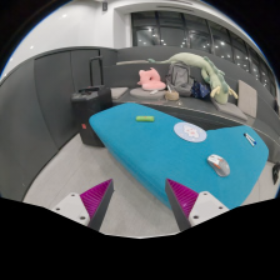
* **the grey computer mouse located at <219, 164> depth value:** 0.34 metres
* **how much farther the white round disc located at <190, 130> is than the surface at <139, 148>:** 0.09 metres
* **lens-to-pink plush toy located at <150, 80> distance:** 1.25 metres
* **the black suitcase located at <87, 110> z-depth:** 0.81 metres
